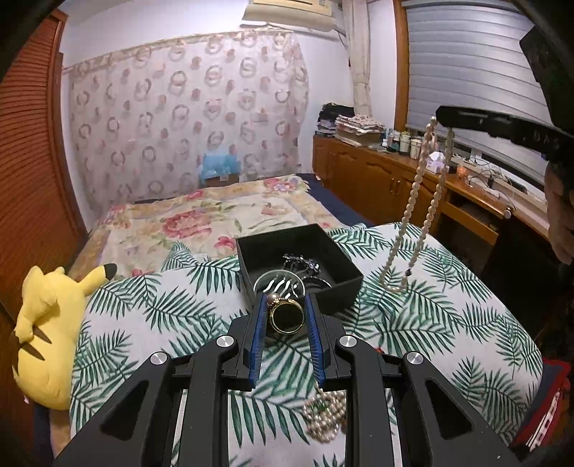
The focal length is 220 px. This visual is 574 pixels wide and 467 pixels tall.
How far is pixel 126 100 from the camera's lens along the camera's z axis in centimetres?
119.5

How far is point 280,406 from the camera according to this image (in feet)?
0.568

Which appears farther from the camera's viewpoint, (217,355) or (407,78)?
(407,78)

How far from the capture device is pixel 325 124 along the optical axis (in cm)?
196.1

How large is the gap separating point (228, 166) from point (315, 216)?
3.867ft

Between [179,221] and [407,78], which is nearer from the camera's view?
[179,221]

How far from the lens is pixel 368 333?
24.4 centimetres

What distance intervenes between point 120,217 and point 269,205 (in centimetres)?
89.4

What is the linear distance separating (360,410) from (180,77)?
7.088 ft

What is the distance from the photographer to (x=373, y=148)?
1.493 meters

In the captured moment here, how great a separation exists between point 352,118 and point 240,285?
1846mm

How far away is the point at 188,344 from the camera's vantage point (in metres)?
0.224

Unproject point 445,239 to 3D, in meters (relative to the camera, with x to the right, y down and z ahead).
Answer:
(1.070, -0.035, 1.212)

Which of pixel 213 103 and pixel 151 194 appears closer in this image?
pixel 213 103

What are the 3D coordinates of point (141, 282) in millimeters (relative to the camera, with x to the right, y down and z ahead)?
(-237, 62, 298)

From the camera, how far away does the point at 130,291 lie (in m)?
0.281

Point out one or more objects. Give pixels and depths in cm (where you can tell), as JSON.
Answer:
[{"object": "gold ring", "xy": [286, 318]}, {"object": "black box", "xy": [344, 284], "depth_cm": 23.7}, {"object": "leaf-print quilt", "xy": [448, 323], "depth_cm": 24.0}, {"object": "pearl necklace", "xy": [416, 216]}]

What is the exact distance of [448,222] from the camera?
3.671ft
